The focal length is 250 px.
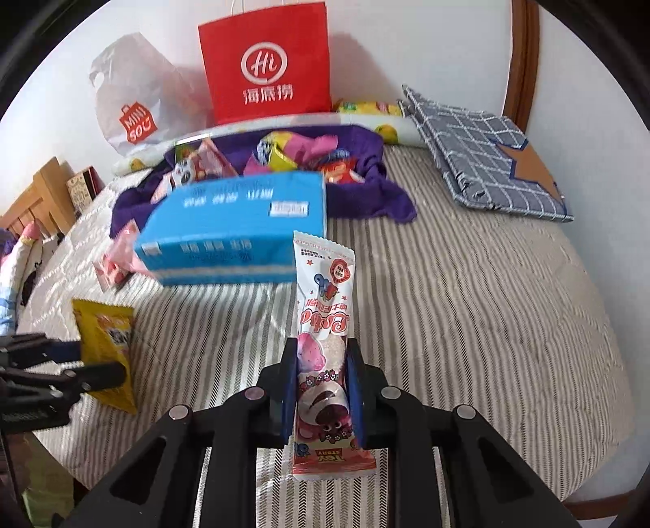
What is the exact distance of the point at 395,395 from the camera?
0.076 meters

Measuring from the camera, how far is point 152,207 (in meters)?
0.235

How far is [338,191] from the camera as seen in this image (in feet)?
0.747

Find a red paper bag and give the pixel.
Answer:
(267, 65)

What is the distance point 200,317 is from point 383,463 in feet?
0.558

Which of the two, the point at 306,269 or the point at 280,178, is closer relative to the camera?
the point at 306,269

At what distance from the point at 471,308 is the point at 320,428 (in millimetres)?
158

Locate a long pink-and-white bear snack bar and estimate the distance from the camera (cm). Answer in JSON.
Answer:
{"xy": [325, 305], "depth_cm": 11.5}

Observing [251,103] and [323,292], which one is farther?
[251,103]

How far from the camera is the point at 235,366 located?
0.160 metres

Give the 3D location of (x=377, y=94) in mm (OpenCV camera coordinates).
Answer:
(130, -424, 437)

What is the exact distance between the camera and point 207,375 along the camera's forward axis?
15.5 centimetres

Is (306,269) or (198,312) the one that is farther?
(198,312)

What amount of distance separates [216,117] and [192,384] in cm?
48.2

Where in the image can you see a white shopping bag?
[134,94]

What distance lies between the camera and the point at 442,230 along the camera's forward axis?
0.782ft

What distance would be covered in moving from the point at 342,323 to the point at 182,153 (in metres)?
0.315

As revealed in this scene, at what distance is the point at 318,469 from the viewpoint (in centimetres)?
8.9

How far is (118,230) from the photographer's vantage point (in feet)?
0.815

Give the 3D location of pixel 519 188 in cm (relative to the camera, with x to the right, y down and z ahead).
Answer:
(29.0, -13.7, 25.9)
